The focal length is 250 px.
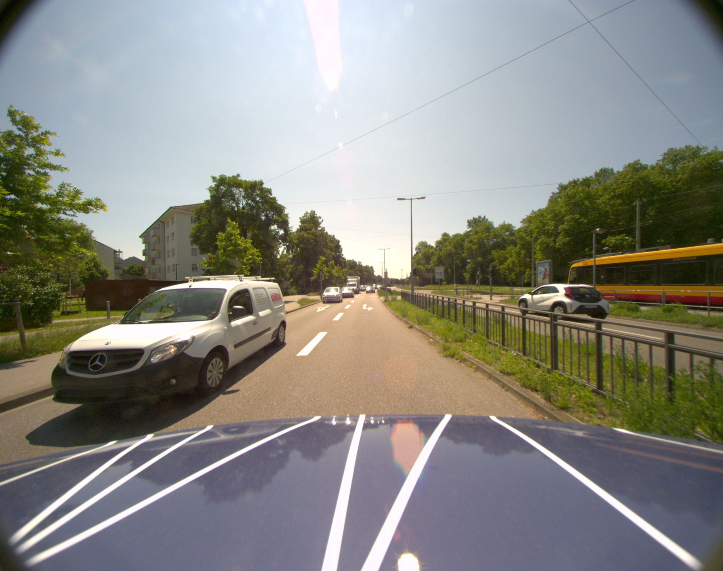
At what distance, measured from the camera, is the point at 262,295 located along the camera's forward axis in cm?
602

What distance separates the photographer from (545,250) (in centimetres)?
5551

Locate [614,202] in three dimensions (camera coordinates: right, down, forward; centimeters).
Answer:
(4717, -1600, 4755)

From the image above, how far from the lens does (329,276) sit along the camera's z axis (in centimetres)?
4903

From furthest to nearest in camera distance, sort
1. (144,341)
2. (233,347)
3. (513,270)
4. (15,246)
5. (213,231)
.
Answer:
(513,270) > (213,231) > (15,246) > (233,347) > (144,341)

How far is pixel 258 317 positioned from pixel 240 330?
0.91m

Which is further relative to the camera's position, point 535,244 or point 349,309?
point 535,244

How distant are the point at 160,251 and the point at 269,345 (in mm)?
54689

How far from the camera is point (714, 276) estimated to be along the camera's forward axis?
12666mm

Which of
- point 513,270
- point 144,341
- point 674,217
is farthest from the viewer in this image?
point 513,270

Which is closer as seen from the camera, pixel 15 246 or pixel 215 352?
pixel 215 352

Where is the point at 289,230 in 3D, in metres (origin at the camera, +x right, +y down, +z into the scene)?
(-8.00, -6.22, 27.60)

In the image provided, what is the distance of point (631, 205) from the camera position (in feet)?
144

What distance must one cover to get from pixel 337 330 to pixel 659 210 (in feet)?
200

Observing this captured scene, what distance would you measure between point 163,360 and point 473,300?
26.9m

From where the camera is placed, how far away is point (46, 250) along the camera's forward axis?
6.22 m

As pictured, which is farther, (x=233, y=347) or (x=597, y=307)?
(x=597, y=307)

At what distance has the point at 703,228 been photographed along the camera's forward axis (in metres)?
38.2

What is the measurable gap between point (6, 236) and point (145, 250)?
60.8m

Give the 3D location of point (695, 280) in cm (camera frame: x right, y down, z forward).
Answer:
(1981, -47, 1513)

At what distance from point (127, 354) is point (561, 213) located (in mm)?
71107

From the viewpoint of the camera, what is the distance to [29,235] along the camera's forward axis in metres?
6.00

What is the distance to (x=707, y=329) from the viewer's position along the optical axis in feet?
26.7
